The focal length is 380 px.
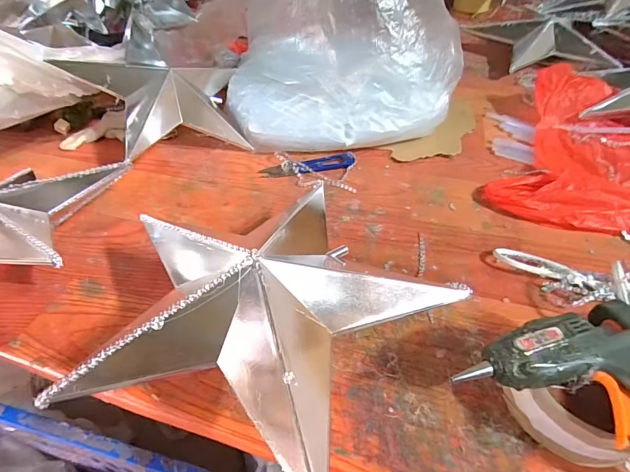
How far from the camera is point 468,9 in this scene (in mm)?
1023

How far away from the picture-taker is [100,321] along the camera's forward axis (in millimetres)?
329

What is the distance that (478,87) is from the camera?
2.242 feet

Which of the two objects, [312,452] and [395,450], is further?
[395,450]

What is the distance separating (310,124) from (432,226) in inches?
7.81

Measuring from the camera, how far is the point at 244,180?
1.560 ft

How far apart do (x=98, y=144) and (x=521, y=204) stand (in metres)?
0.56

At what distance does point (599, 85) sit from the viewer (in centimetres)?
59.4

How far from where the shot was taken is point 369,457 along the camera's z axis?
0.26 meters

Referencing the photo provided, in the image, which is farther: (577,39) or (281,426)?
(577,39)

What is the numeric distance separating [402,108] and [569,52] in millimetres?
439

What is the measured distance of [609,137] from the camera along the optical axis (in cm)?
53.1

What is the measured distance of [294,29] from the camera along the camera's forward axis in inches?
18.53

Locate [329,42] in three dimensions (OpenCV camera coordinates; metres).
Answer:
(0.015, -0.228, 0.454)

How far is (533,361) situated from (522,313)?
11.6cm

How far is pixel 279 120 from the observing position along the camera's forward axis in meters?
0.49

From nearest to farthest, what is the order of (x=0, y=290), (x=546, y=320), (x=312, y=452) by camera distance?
(x=312, y=452), (x=546, y=320), (x=0, y=290)

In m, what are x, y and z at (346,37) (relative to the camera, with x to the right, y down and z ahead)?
(0.035, -0.232, 0.451)

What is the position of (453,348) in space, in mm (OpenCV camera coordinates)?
(109, 90, 315)

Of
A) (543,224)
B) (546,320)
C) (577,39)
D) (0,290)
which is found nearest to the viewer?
(546,320)

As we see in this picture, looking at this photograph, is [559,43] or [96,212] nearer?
[96,212]

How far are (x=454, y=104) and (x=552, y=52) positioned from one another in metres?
0.26

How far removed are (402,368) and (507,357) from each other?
85 millimetres
